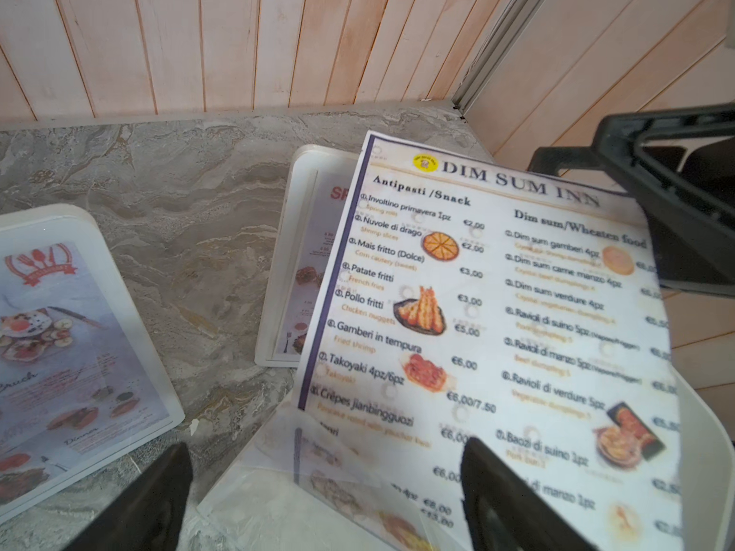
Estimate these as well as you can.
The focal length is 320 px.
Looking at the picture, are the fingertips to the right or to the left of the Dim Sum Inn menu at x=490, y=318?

left

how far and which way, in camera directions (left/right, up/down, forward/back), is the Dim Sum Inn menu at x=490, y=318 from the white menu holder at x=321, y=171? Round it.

right: 7 cm / down: 7 cm / back: 5 cm

